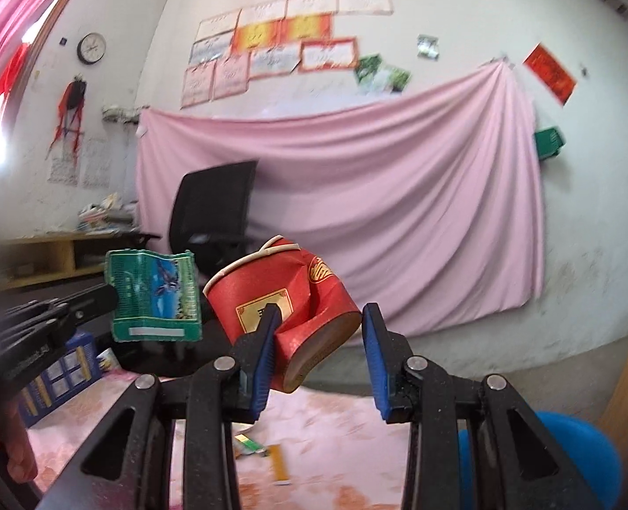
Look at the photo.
Operator: How far away from the viewer does point x=422, y=340 sit? Round it.
Robot: 107 cm
Operator: How far away from the viewer does the flowered cloth at pixel x=346, y=449 sit? Round it.
Robot: 24 cm
Operator: How far away from the viewer does the cup at pixel x=289, y=300 sit? Round it.
Robot: 13 cm
Operator: How far away from the viewer does point x=363, y=34 sit? Round it.
Robot: 97 cm
Operator: How far away from the viewer does point x=235, y=36 sit? Round it.
Robot: 108 cm
